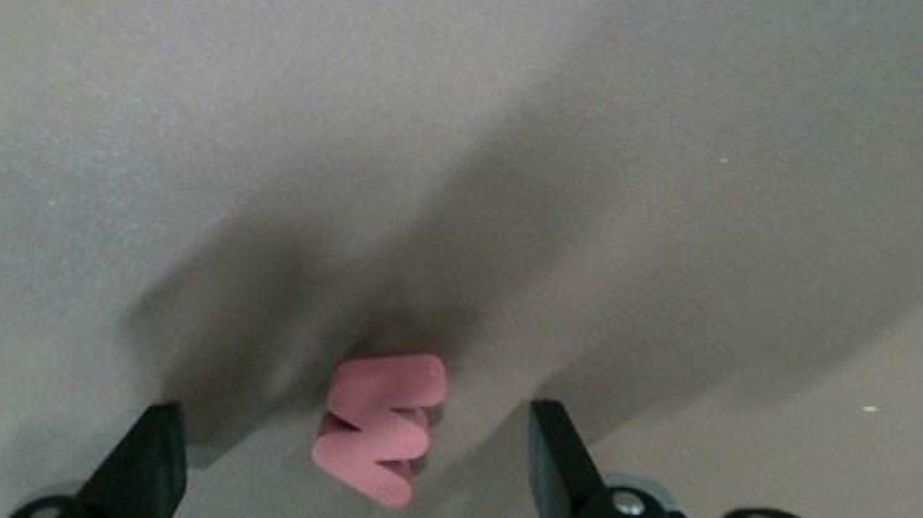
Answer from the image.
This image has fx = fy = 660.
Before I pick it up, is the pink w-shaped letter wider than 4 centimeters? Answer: No.
